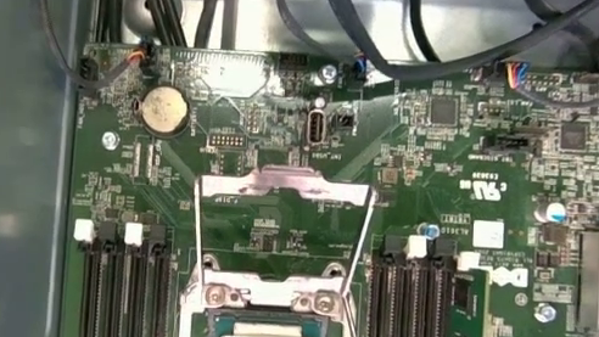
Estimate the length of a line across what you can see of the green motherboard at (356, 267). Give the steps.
Actual size ≈ 22.5 cm
Opposite edges: (66, 267), (580, 268)
Apparent size = √((580 - 66)² + (268 - 267)²) = 514 px
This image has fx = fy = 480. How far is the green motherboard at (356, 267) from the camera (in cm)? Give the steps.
Depth = focal length · actual size / apparent size = 480 · 22.5 / 514 = 21.0 cm
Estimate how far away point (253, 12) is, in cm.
23.0
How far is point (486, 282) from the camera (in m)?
0.178
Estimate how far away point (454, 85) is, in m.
0.214
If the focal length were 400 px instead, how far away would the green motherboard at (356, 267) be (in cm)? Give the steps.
Depth = focal length · actual size / apparent size = 400 · 22.5 / 514 = 17.5 cm
